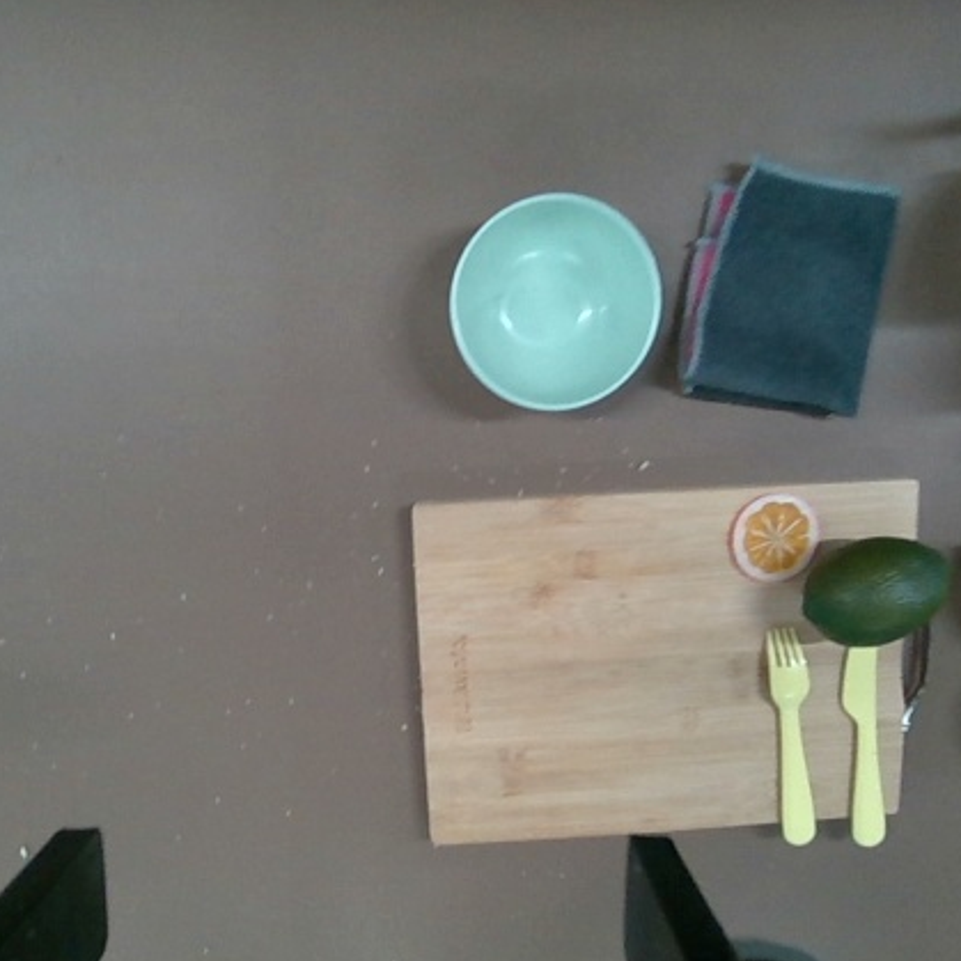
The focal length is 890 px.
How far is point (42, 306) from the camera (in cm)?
54.6
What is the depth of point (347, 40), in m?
0.522
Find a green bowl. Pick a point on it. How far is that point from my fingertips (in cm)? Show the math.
Where the fingertips would meet: at (374, 856), depth ≈ 16.4 cm
Green bowl: at (556, 283), depth ≈ 53.7 cm
Ahead = object depth − fingertip depth = 53.7 − 16.4 = 37.3 cm
Right of the fingertips ≈ 8.6 cm
Down from the fingertips ≈ -21.1 cm
Distance = √(ahead² + right² + down²) = √(37.3² + 8.6² + (-21.1)²) = 43.7 cm
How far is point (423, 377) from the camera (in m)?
0.560
